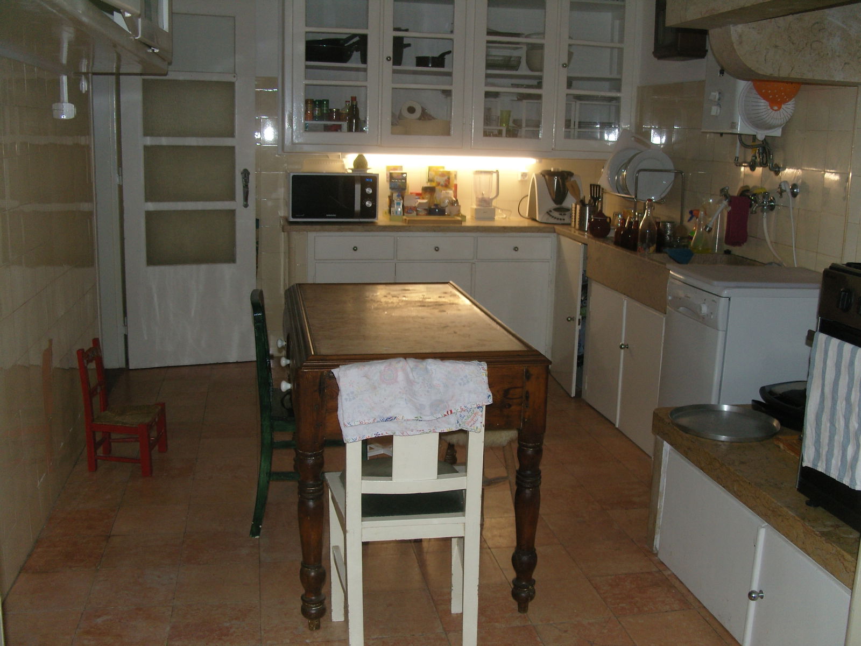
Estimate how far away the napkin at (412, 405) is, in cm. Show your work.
Opposite edges: (337, 404), (490, 392)
Physical span ≈ 34.2 cm
Span in pixels = √((490 - 337)² + (404 - 392)²) = 153 px
Focal length ≈ 940 px
Depth = focal length × physical span / span in pixels = 940 × 34.2 / 153 = 210.1 cm
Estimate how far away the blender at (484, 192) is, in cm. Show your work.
Opposite edges: (486, 170), (486, 220)
Physical span ≈ 29.7 cm
Span in pixels = 220 - 170 = 50 px
Depth = focal length × physical span / span in pixels = 940 × 29.7 / 50 = 558.4 cm
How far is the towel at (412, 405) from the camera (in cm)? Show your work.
Opposite edges: (337, 403), (490, 391)
Physical span ≈ 34.1 cm
Span in pixels = √((490 - 337)² + (403 - 391)²) = 153 px
Depth = focal length × physical span / span in pixels = 940 × 34.1 / 153 = 209.5 cm
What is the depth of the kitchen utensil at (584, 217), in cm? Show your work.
Opposite edges: (583, 201), (583, 231)
Physical span ≈ 16.2 cm
Span in pixels = 231 - 201 = 30 px
Depth = focal length × physical span / span in pixels = 940 × 16.2 / 30 = 507.6 cm
